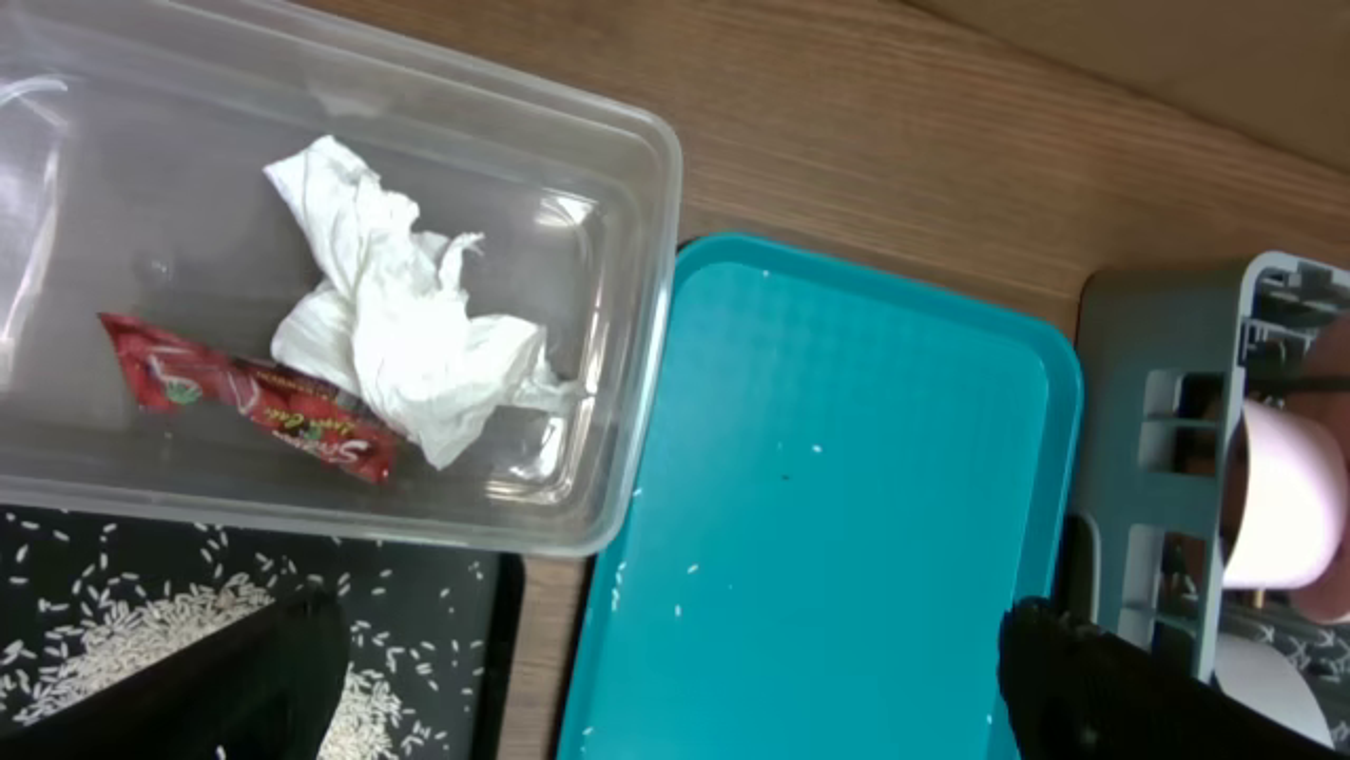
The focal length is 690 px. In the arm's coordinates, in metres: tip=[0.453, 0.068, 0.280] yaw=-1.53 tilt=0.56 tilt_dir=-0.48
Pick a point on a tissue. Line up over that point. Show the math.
Tissue: pixel (382, 334)
Spot straight below the gripper: (519, 456)
Offset right in the picture ≈ -0.064 m
Offset up in the picture ≈ 0.060 m
Picture right, in the arm's axes = (cos(yaw), sin(yaw)) = (cos(-1.53), sin(-1.53)) = (0.041, -0.999)
Picture up, in the arm's axes = (-sin(yaw), cos(yaw)) = (0.999, 0.041)
Move = offset right * picture right + offset up * picture up = -0.064 * (0.041, -0.999) + 0.060 * (0.999, 0.041) = (0.057, 0.066) m
Goal = tip + move = (0.453, 0.068) + (0.057, 0.066) = (0.510, 0.134) m
Length of the move = sqrt(0.057^2 + 0.066^2) = 0.087 m
Lined up before the move (within 0.02 m)? 0.087 >= 0.02, so no
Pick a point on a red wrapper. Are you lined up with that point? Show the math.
Red wrapper: pixel (180, 372)
Spot straight below the gripper: (519, 456)
Offset right in the picture ≈ -0.149 m
Offset up in the picture ≈ 0.042 m
Picture right, in the arm's axes = (cos(yaw), sin(yaw)) = (cos(-1.53), sin(-1.53)) = (0.041, -0.999)
Picture up, in the arm's axes = (-sin(yaw), cos(yaw)) = (0.999, 0.041)
Move = offset right * picture right + offset up * picture up = -0.149 * (0.041, -0.999) + 0.042 * (0.999, 0.041) = (0.036, 0.151) m
Goal = tip + move = (0.453, 0.068) + (0.036, 0.151) = (0.489, 0.219) m
Length of the move = sqrt(0.036^2 + 0.151^2) = 0.155 m
Lined up (within 0.02 m)? 0.155 >= 0.02, so no
